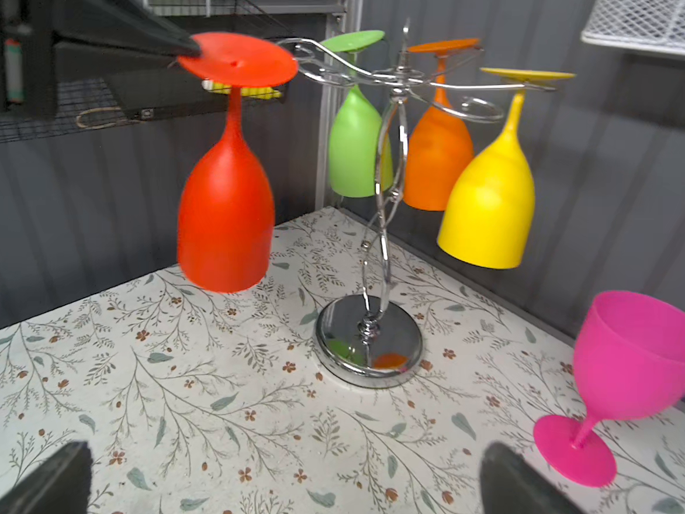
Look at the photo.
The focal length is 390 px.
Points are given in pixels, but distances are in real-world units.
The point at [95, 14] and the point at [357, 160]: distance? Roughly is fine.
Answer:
Around 338 millimetres
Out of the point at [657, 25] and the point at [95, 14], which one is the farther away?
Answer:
The point at [657, 25]
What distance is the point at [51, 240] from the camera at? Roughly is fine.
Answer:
Around 527 millimetres
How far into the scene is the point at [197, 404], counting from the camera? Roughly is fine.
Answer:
Around 443 millimetres
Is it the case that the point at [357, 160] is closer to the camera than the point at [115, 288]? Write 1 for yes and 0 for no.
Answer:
1
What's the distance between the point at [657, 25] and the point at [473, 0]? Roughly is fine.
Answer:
Around 280 millimetres
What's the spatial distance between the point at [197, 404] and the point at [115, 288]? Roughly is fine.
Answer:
Around 259 millimetres
